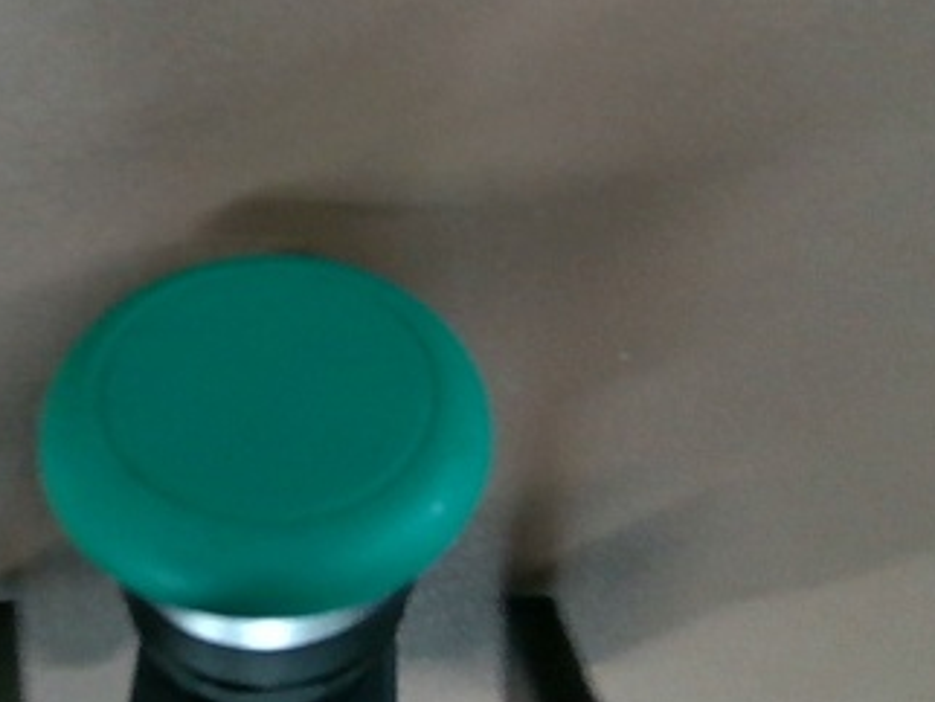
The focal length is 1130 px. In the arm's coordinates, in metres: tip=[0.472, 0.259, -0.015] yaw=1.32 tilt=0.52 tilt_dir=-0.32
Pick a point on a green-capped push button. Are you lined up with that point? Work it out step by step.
Green-capped push button: pixel (271, 433)
Going straight down, the gripper lands at: (263, 646)
Offset right in the picture ≈ 0.007 m
Offset up in the picture ≈ 0.078 m
Picture right, in the arm's axes = (cos(yaw), sin(yaw)) = (cos(1.32), sin(1.32)) = (0.248, 0.969)
Picture up, in the arm's axes = (-sin(yaw), cos(yaw)) = (-0.969, 0.248)
Move = offset right × picture right + offset up × picture up = 0.007 × (0.248, 0.969) + 0.078 × (-0.969, 0.248) = (-0.074, 0.026) m
New position = tip + move = (0.472, 0.259) + (-0.074, 0.026) = (0.398, 0.285) m
Length of the move = √((-0.074)² + 0.026²) = 0.078 m
Lined up (within 0.02 m)? 0.078 ≥ 0.02, so no
